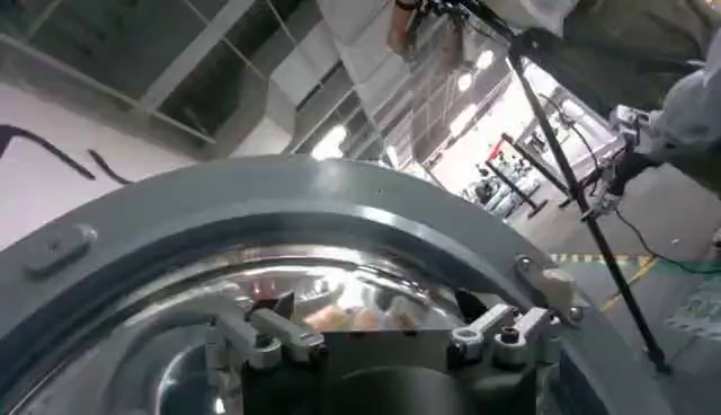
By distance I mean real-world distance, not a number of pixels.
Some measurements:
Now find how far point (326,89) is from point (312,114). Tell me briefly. It comes to 0.34 m.
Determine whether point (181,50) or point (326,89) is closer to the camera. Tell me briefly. I'd say point (181,50).
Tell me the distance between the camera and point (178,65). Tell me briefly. The depth is 3.05 m.
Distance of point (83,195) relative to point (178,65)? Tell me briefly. Straight line: 1.45 m.
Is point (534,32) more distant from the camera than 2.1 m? No.
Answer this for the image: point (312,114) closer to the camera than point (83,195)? No.
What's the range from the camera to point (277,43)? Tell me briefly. Estimated at 3.80 m.
